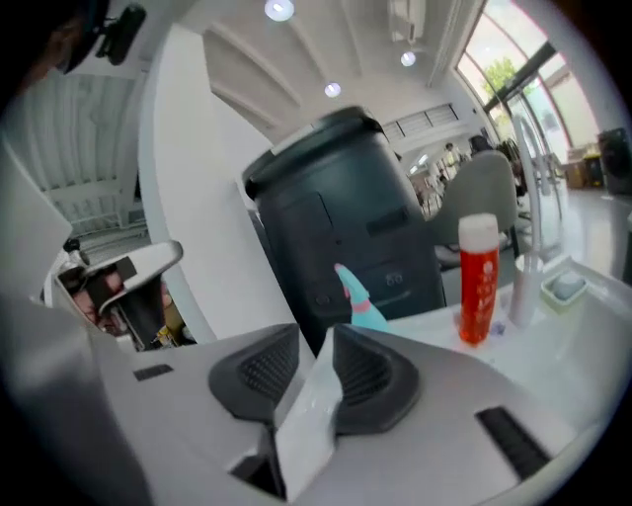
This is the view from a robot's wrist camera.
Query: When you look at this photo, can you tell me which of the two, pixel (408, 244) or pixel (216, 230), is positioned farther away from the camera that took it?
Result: pixel (408, 244)
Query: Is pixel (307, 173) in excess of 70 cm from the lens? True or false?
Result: false
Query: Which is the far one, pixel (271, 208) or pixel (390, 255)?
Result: pixel (271, 208)
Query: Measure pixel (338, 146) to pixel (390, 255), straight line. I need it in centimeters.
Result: 33.6 cm
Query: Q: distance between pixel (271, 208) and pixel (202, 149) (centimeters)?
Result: 27.3 cm
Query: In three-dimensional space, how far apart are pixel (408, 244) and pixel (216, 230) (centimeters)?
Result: 49.8 cm
